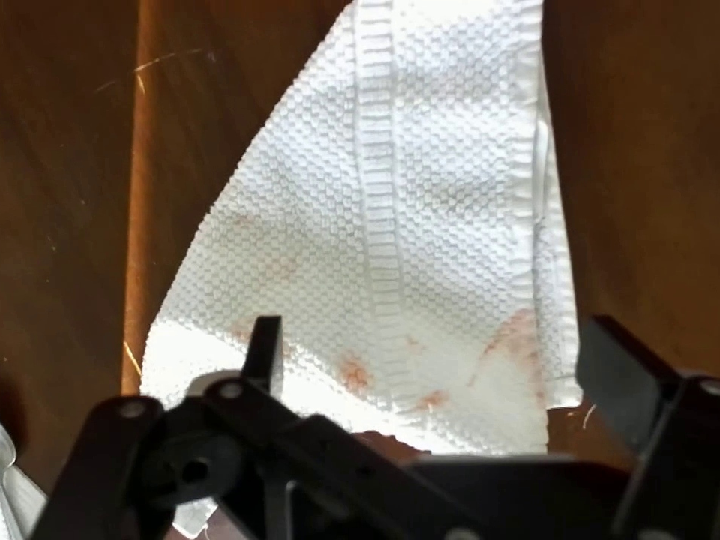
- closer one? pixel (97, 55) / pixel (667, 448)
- pixel (667, 448)
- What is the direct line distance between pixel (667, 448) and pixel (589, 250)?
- around 6.9 inches
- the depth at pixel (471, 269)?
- around 10.0 inches
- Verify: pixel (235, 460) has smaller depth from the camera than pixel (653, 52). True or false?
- true
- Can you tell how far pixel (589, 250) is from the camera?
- around 10.0 inches
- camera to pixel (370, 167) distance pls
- around 9.7 inches
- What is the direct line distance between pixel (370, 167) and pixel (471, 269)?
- around 2.6 inches
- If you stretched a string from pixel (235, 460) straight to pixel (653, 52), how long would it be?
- around 9.0 inches
